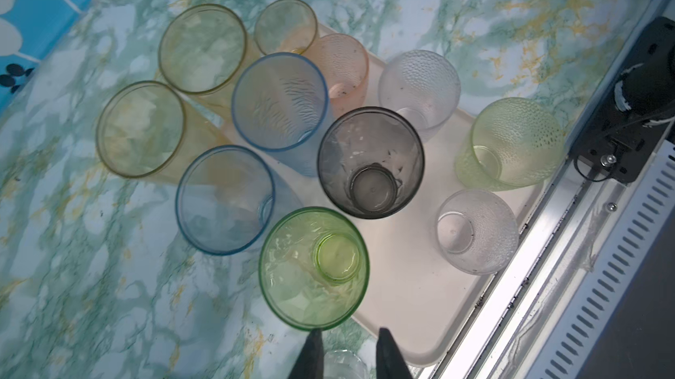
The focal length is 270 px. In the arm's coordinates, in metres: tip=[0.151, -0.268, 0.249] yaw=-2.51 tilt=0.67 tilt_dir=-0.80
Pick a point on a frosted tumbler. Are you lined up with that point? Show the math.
Frosted tumbler: at (272, 78)
Where the gripper would land if lowered vertically: (359, 293)
Gap right in the image ≈ -0.078 m
Gap up in the image ≈ 0.169 m
Image right, in the arm's axes = (cos(yaw), sin(yaw)) = (cos(-2.51), sin(-2.51)) = (-0.807, -0.590)
Image up, in the arm's axes = (-sin(yaw), cos(yaw)) = (0.590, -0.807)
Move = gap right × image right + gap up × image up = -0.078 × (-0.807, -0.590) + 0.169 × (0.590, -0.807) = (0.163, -0.090) m
Target = tip + move = (0.151, -0.268) + (0.163, -0.090) = (0.314, -0.358) m
Length of the move = √(0.163² + (-0.090)²) = 0.186 m
Lined up (within 0.02 m)? 0.186 ≥ 0.02, so no
